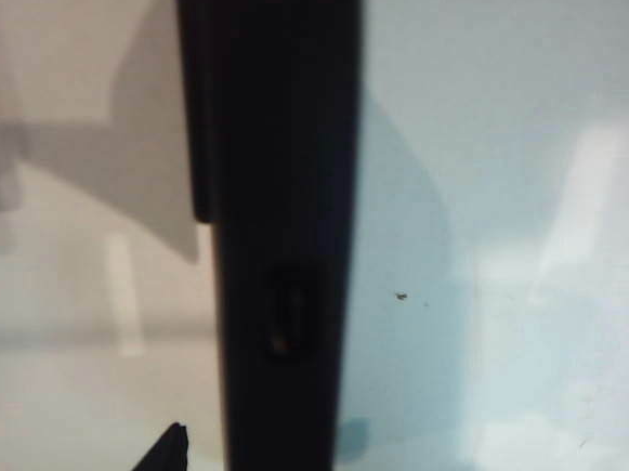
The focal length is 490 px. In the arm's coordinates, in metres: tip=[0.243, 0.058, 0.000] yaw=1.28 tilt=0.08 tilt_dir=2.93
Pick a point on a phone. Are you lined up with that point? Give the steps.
Phone: at (272, 210)
Spot straight below the gripper: (261, 313)
Error right in the picture ≈ 0.003 m
Error up in the picture ≈ 0.031 m
Picture right, in the arm's axes = (cos(yaw), sin(yaw)) = (cos(1.28), sin(1.28)) = (0.287, 0.958)
Picture up, in the arm's axes = (-sin(yaw), cos(yaw)) = (-0.958, 0.287)
Move = error right × picture right + error up × picture up = 0.003 × (0.287, 0.958) + 0.031 × (-0.958, 0.287) = (-0.029, 0.012) m
Goal = tip + move = (0.243, 0.058) + (-0.029, 0.012) = (0.214, 0.070) m
Distance to move = √((-0.029)² + 0.012²) = 0.031 m
Lined up (within 0.02 m)? 0.031 ≥ 0.02, so no
